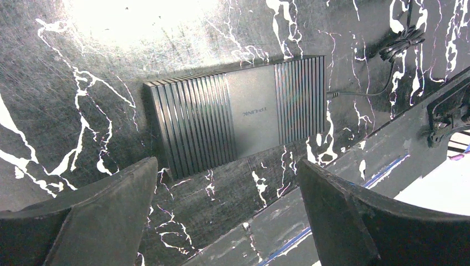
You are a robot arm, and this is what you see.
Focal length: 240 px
jaw tip to the coiled lead at (402, 41) distance (meters): 0.26
lateral correction for the grey ribbed TP-Link switch at (244, 113): right
forward reach from the jaw tips to the grey ribbed TP-Link switch at (244, 113) (meters): 0.04
